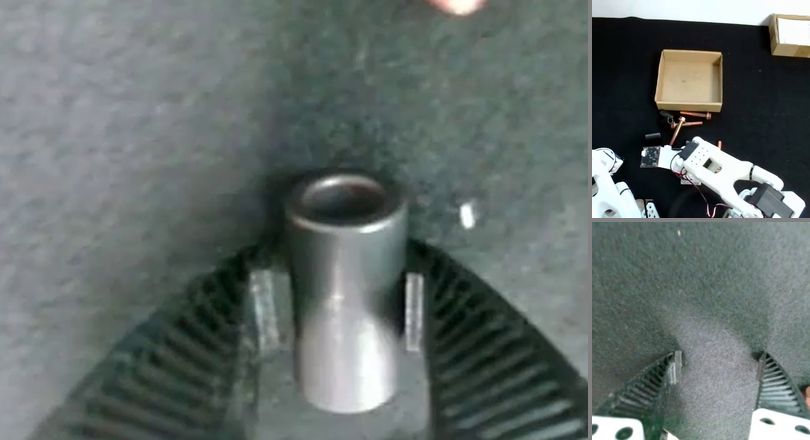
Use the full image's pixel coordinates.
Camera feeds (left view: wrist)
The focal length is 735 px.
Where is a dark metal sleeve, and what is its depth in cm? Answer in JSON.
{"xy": [342, 291], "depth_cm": 10.7}
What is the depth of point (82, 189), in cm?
11.9
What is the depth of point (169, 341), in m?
0.099
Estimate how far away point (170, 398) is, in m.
0.091
